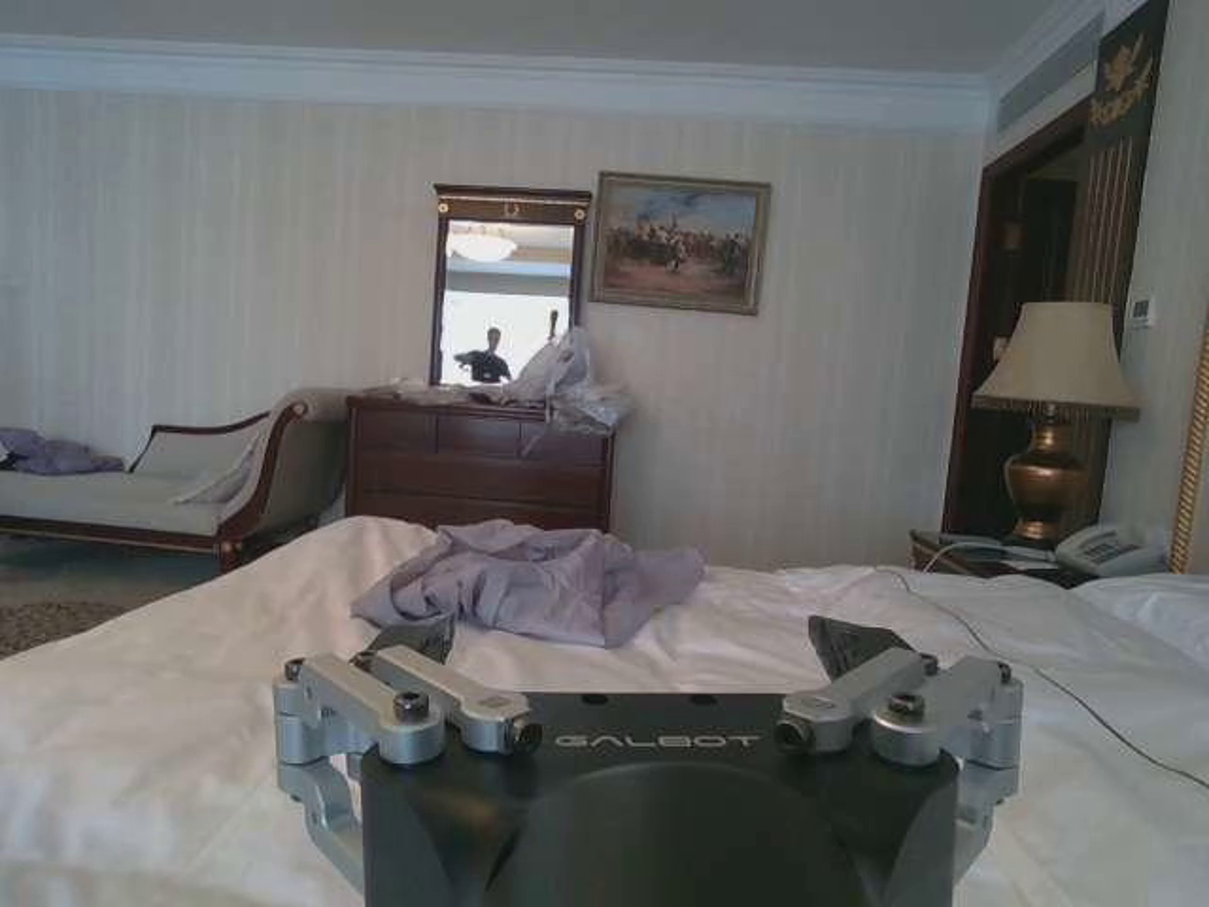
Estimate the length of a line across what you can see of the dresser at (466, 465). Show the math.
Real size ≈ 114.1 cm
Edges: (348, 457), (612, 476)
Size in pixels = √((612 − 348)² + (476 − 457)²) = 265 px
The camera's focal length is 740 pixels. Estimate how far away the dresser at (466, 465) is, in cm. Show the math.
Depth = focal length × real size ÷ size in pixels = 740 × 114.1 ÷ 265 = 318.6 cm
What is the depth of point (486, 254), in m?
3.54
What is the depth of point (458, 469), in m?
3.17
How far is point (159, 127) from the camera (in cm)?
362.6
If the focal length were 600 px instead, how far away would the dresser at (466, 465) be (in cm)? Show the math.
Depth = focal length × real size ÷ size in pixels = 600 × 114.1 ÷ 265 = 258.3 cm
